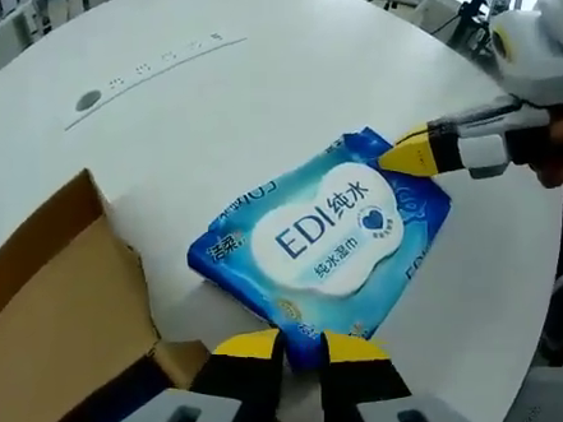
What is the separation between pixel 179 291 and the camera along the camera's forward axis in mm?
181

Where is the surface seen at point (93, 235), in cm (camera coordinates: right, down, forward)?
(-14.7, 1.9, 17.3)

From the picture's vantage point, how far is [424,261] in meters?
0.21

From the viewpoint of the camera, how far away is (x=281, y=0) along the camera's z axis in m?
0.46

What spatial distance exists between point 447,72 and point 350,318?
1.604 feet

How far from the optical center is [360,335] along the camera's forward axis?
0.14 meters

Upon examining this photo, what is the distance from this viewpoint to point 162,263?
0.620 ft

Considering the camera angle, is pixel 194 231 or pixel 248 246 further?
pixel 194 231

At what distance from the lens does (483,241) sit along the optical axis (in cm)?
22.1

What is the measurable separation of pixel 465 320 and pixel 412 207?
121 mm

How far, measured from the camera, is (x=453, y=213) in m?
0.23

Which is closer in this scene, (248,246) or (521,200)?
(248,246)

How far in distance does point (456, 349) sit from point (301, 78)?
0.34 metres

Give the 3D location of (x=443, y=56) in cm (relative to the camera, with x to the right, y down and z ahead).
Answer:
(33.6, -32.9, 42.3)

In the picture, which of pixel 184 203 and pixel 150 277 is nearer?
pixel 150 277

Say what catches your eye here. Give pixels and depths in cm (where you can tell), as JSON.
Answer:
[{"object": "open brown cardboard shoe box", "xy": [47, 347]}, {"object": "round white table", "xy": [202, 119], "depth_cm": 25.9}]

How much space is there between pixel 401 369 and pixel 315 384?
0.07 meters

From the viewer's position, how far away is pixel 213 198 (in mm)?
218
